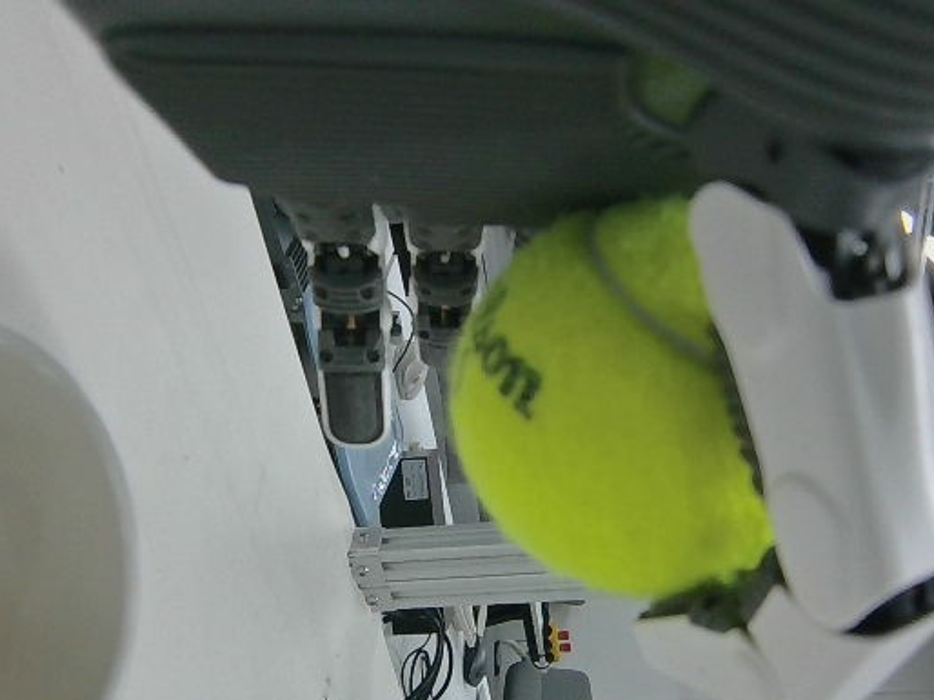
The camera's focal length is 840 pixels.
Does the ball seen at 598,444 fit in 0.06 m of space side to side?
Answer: Yes.
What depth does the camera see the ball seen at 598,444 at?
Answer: The ball seen at 598,444 sits about 10.4 cm away.
